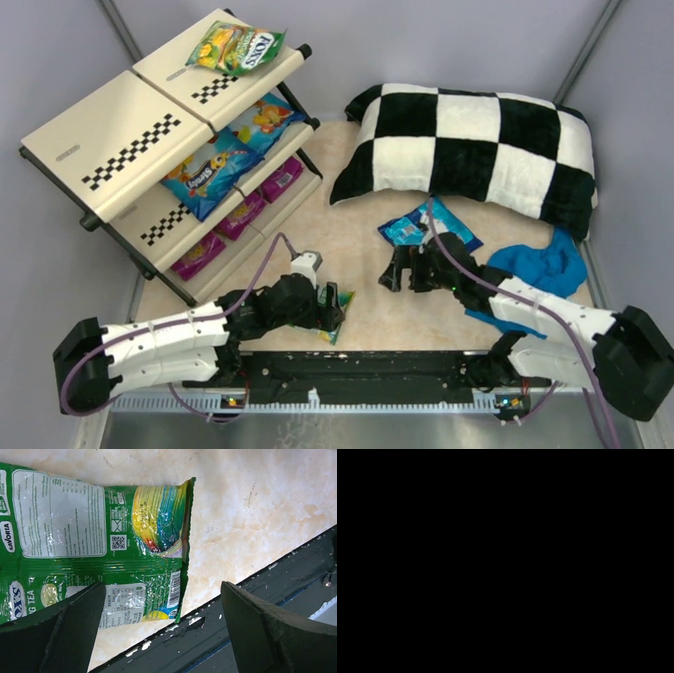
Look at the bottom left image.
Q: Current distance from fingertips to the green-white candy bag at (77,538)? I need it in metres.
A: around 0.069 m
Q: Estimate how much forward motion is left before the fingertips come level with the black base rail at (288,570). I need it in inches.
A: around 3.4 in
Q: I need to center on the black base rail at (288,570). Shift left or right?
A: right
